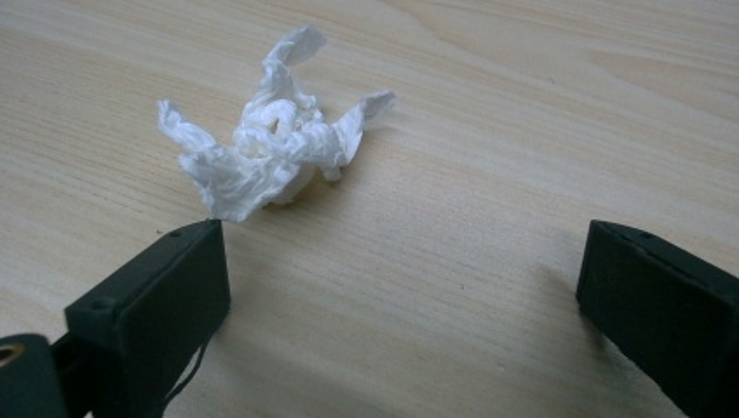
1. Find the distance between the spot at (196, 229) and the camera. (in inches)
roughly 3.0 inches
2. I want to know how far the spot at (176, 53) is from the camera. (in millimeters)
roughly 142 millimeters
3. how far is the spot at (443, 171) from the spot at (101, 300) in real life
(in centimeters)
roughly 9.2 centimeters
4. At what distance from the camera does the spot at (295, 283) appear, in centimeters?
roughly 10.1 centimeters
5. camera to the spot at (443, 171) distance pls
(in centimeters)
roughly 11.8 centimeters
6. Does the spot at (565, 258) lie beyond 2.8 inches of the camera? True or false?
true
